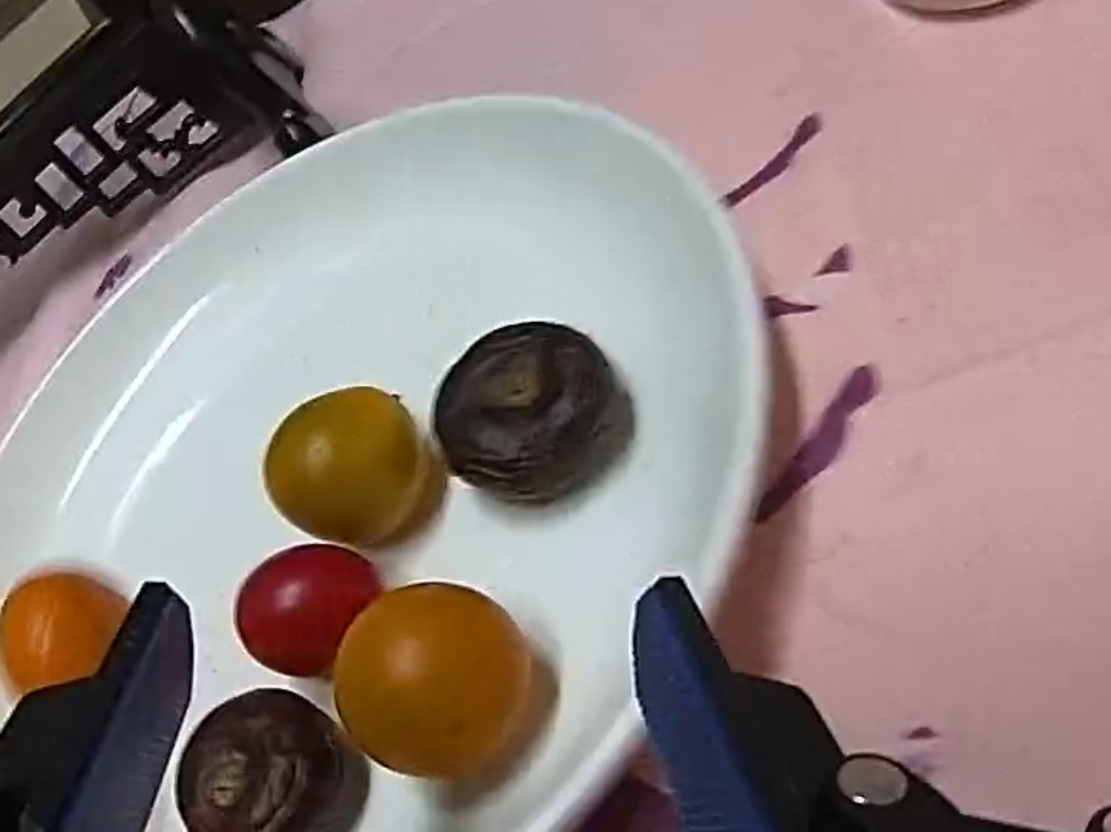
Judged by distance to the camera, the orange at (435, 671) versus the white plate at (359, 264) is closer.
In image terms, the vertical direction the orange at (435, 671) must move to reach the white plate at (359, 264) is up.
